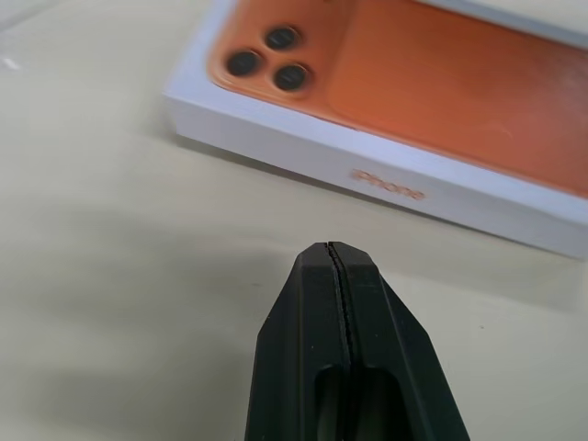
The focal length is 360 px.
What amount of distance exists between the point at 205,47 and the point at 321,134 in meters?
0.054

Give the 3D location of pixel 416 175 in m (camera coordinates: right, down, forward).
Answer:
(0.040, -0.015, 0.118)

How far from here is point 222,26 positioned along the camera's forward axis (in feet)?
0.434

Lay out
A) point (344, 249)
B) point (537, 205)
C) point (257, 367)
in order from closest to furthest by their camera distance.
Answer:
point (257, 367), point (344, 249), point (537, 205)

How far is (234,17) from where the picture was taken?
0.133 metres

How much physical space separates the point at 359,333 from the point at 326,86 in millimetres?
91

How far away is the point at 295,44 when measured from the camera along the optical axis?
0.131 metres

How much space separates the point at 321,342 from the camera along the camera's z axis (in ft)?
0.197

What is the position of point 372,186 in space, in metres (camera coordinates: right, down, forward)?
(0.028, -0.013, 0.131)

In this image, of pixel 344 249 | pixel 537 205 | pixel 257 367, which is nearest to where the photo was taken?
pixel 257 367

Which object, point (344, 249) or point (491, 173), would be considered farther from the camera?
point (491, 173)

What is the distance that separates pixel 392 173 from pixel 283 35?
65 mm

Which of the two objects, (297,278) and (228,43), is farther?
(228,43)

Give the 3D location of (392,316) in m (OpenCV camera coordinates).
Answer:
(0.018, 0.017, 0.066)

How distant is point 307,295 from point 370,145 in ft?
0.221

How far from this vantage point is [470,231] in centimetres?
14.0

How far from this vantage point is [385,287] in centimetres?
7.2

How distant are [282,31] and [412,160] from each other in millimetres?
67

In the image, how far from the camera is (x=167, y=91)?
123 millimetres

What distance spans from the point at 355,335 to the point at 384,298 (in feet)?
0.035

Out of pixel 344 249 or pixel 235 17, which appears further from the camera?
pixel 235 17

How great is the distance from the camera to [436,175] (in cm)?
11.7

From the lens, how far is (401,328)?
6.5 centimetres
